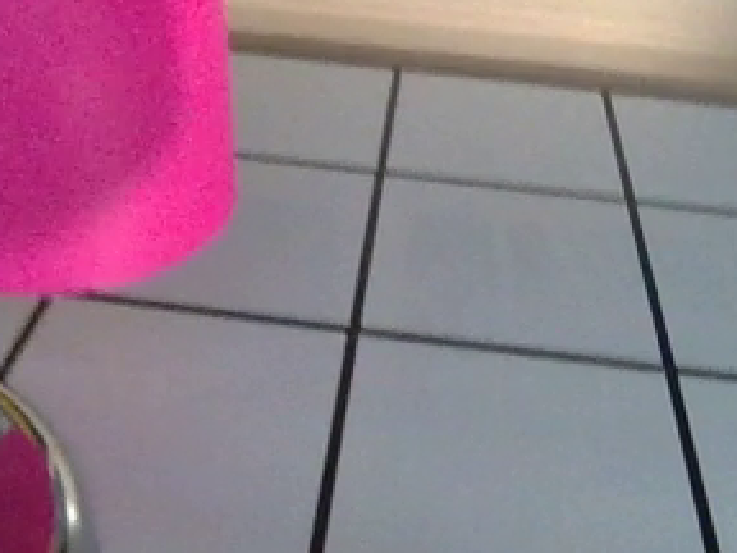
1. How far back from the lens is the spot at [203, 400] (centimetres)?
approximately 29.8 centimetres
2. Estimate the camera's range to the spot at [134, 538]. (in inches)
approximately 10.1 inches
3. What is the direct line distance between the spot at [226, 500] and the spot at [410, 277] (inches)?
approximately 4.5 inches
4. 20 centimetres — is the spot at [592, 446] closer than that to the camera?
no
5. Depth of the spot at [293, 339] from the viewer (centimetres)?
approximately 32.2 centimetres
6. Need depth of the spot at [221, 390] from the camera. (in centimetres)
approximately 30.1 centimetres
